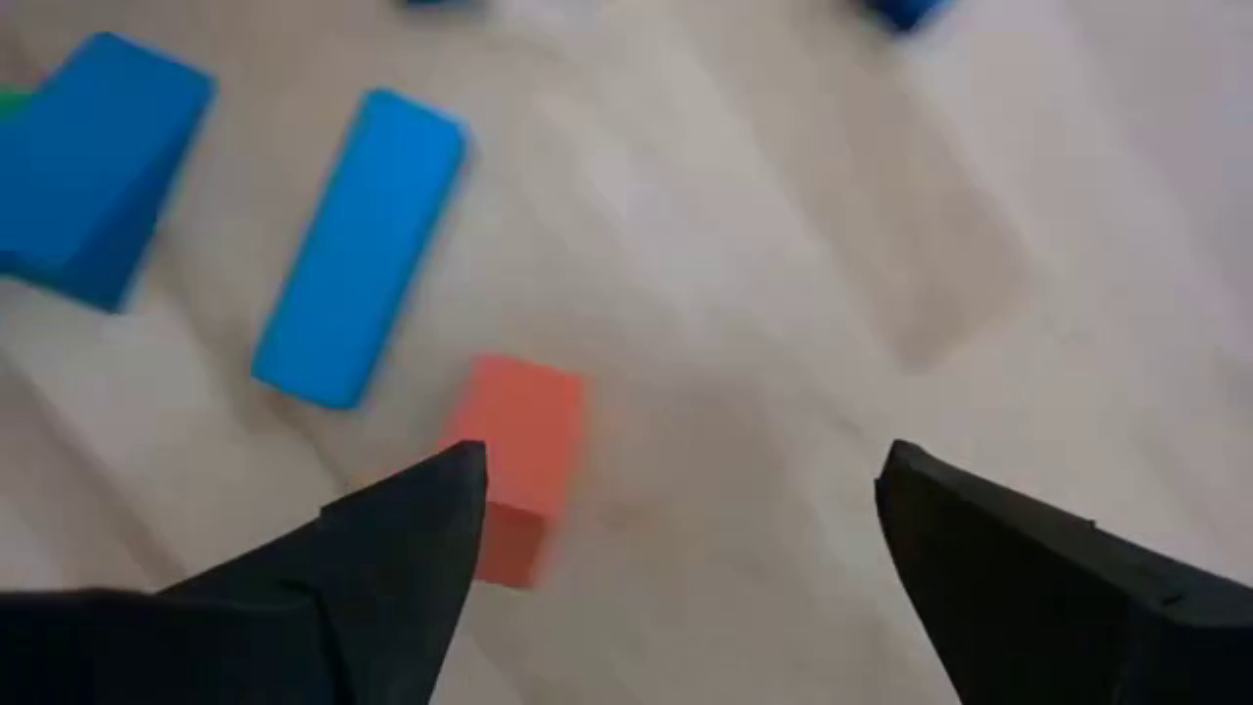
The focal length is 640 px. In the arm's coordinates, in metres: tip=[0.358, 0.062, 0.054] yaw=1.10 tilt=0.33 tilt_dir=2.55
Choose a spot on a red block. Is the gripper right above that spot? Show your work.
Red block: pixel (519, 410)
Going straight down, the gripper lands at: (657, 418)
Error right in the picture ≈ -0.034 m
Error up in the picture ≈ 0.004 m
Picture right, in the arm's axes = (cos(yaw), sin(yaw)) = (cos(1.10), sin(1.10)) = (0.454, 0.891)
Picture up, in the arm's axes = (-sin(yaw), cos(yaw)) = (-0.891, 0.454)
Move = error right × picture right + error up × picture up = -0.034 × (0.454, 0.891) + 0.004 × (-0.891, 0.454) = (-0.019, -0.028) m
Goal = tip + move = (0.358, 0.062) + (-0.019, -0.028) = (0.339, 0.034) m
Distance to move = √((-0.019)² + (-0.028)²) = 0.034 m
Lined up (within 0.02 m)? 0.034 ≥ 0.02, so no
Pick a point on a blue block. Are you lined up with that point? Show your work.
Blue block: pixel (384, 196)
Going straight down, the gripper lands at: (657, 418)
Error right in the picture ≈ -0.066 m
Error up in the picture ≈ 0.055 m
Picture right, in the arm's axes = (cos(yaw), sin(yaw)) = (cos(1.10), sin(1.10)) = (0.454, 0.891)
Picture up, in the arm's axes = (-sin(yaw), cos(yaw)) = (-0.891, 0.454)
Move = error right × picture right + error up × picture up = -0.066 × (0.454, 0.891) + 0.055 × (-0.891, 0.454) = (-0.079, -0.034) m
Goal = tip + move = (0.358, 0.062) + (-0.079, -0.034) = (0.279, 0.028) m
Distance to move = √((-0.079)² + (-0.034)²) = 0.086 m
Lined up (within 0.02 m)? 0.086 ≥ 0.02, so no
